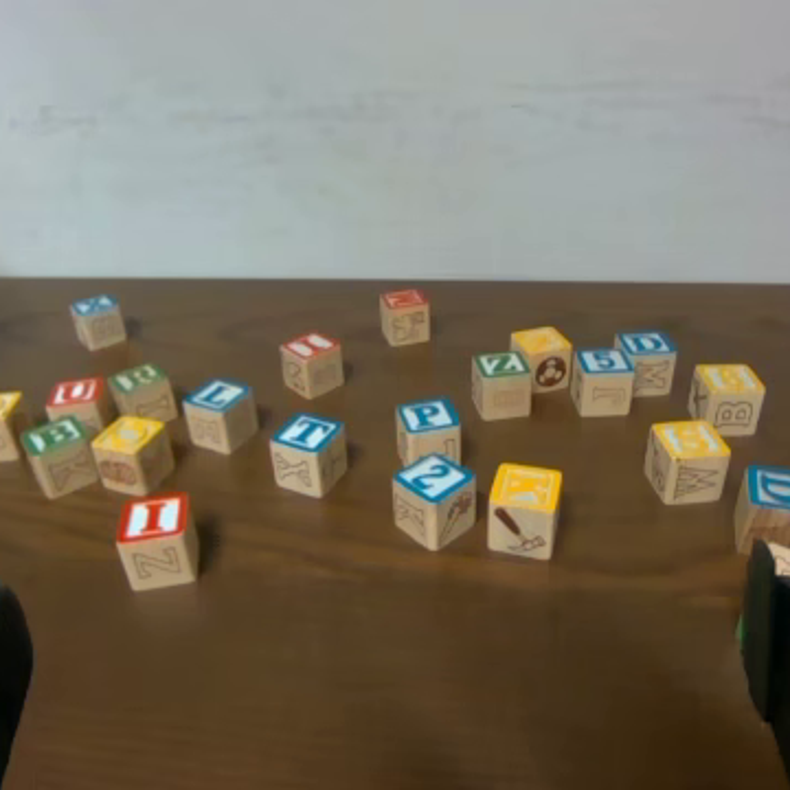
(1) What's the minimum gripper opening that fits around the cube @ column 687, row 450?
Solution: 1.5 inches
(2) Give me the depth of the cube @ column 687, row 450.
Solution: 13.9 inches
